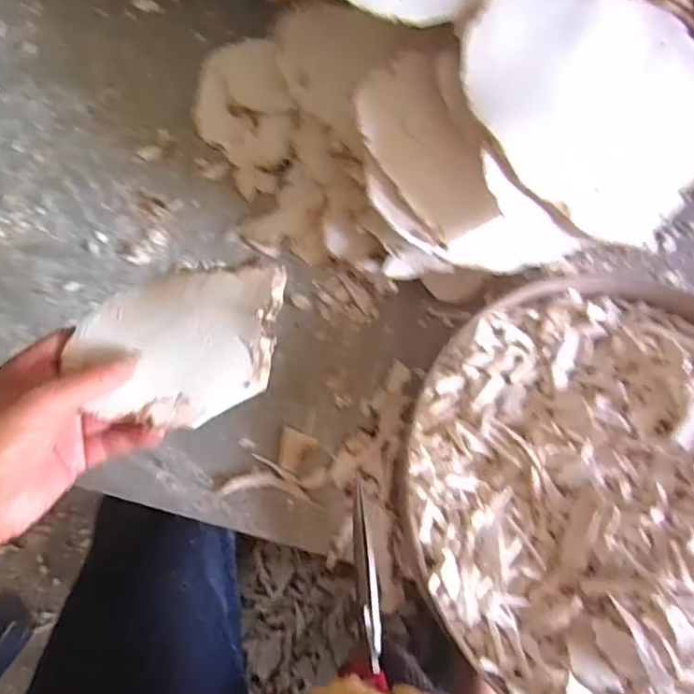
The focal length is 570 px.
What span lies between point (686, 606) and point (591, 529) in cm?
6.3

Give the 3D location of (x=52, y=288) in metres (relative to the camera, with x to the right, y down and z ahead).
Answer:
(-0.226, -0.045, 0.442)

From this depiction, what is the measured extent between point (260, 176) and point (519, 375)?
27.1 centimetres

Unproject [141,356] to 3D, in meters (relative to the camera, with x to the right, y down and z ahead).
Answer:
(-0.121, 0.005, 0.339)

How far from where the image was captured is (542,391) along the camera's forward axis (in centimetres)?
41.8

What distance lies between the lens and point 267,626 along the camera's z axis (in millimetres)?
698

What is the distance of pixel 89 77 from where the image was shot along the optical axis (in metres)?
0.505

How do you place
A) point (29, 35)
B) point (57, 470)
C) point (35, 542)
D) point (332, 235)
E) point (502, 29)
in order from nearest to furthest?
point (57, 470)
point (502, 29)
point (332, 235)
point (29, 35)
point (35, 542)

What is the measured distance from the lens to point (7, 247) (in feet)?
1.479

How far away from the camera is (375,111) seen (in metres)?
0.379

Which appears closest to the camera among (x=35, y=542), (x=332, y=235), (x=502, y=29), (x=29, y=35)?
(x=502, y=29)

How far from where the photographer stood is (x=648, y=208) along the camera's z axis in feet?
1.181

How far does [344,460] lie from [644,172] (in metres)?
0.279

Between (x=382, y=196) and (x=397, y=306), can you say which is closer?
(x=382, y=196)

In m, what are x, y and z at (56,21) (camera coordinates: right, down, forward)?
(-0.271, -0.304, 0.527)

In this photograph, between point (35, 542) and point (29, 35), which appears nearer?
point (29, 35)

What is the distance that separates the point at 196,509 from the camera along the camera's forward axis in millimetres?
395

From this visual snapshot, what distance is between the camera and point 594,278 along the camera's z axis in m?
0.447

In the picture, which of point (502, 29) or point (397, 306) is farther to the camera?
point (397, 306)

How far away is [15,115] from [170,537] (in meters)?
0.386

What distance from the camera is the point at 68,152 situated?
1.582ft

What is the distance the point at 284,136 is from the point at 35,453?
31.6 cm

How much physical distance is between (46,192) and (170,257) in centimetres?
11.8
